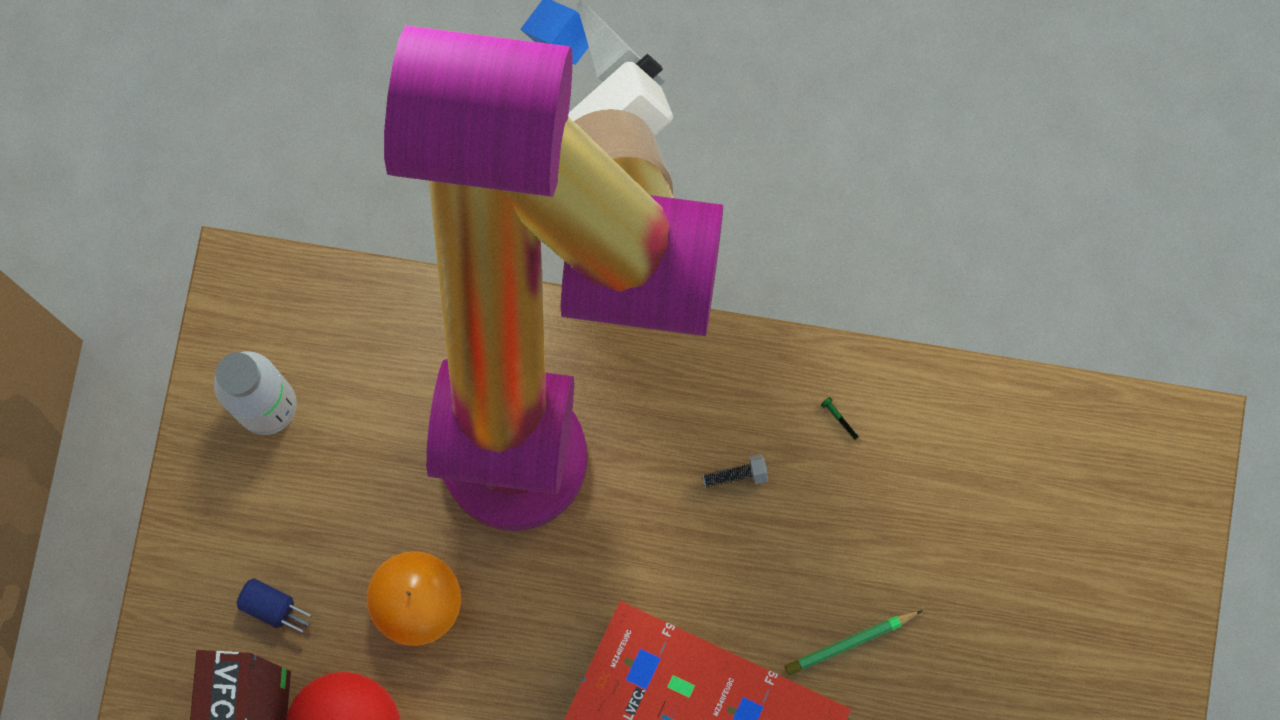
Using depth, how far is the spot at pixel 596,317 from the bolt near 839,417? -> 0.39 m.
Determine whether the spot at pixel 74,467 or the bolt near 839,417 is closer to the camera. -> The bolt near 839,417.
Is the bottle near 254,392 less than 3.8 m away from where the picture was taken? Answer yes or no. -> Yes.
